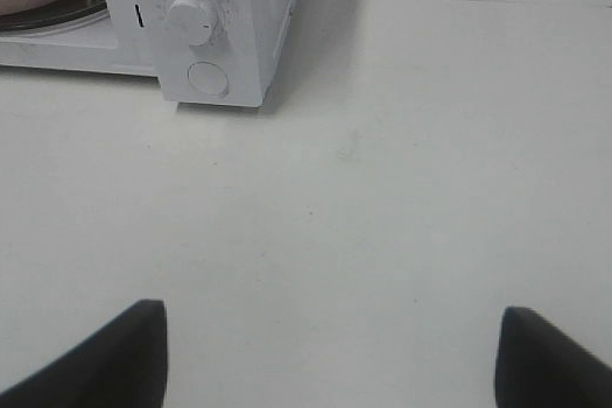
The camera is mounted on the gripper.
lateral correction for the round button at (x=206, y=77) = 4 inches to the left.
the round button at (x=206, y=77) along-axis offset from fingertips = 16 inches.
